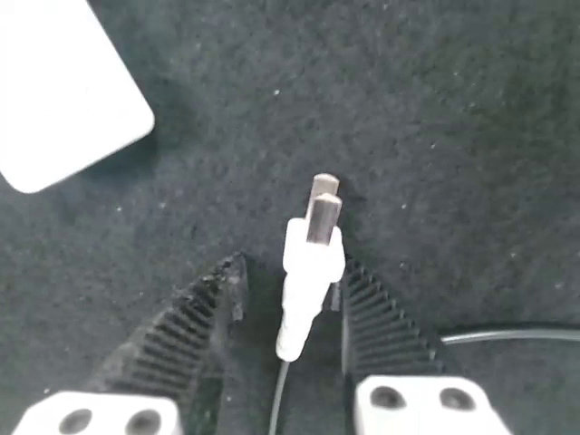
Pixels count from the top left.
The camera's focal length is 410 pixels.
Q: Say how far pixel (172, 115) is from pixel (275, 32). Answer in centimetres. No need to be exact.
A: 3 centimetres.
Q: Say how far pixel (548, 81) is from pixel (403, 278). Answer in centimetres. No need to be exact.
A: 6 centimetres.
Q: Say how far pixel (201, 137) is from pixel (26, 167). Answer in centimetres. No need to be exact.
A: 4 centimetres.
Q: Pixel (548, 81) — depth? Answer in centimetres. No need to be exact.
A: 11 centimetres.
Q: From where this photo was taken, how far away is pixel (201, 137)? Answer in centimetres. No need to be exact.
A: 10 centimetres.
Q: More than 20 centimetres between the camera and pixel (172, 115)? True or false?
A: False.
